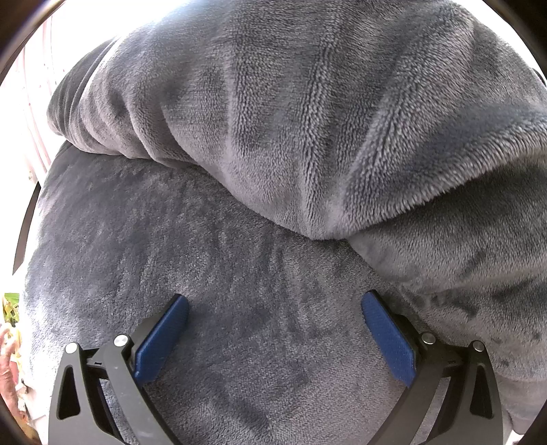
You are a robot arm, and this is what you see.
Is pixel (143, 276) nearer to the camera than pixel (135, 107), or the other way round? Tell me briefly.
Looks like pixel (135, 107).
How far away from the viewer does pixel (303, 269) sit in cm? Roughly is fine. Tell me briefly.
Maybe 21 centimetres.
is pixel (262, 219) nearer to camera compared to pixel (224, 60)
(Y/N)
N
What distance is pixel (340, 122) from the camera at in cm? Roughly is fine. Tell me briefly.
Looks like 10 centimetres.
Compute the depth of pixel (283, 250) in camera coordinates. (Unit: cm) Roughly is fine. Answer in a sentence.
I'd estimate 22 centimetres.
